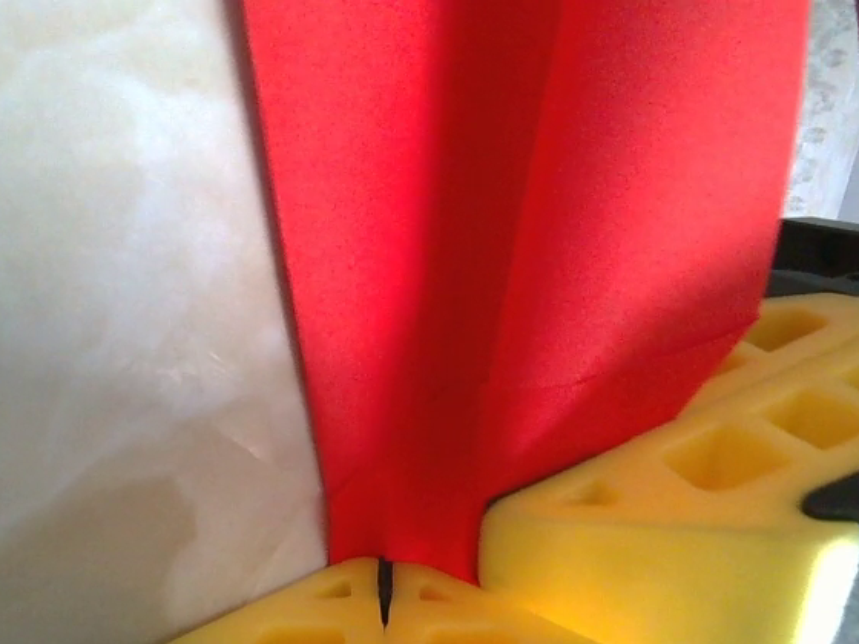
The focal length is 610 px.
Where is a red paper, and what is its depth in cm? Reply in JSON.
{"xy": [529, 190], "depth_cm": 6.2}
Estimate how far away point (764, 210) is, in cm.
6.5
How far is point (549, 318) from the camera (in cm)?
6.7
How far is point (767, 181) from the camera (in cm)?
6.3
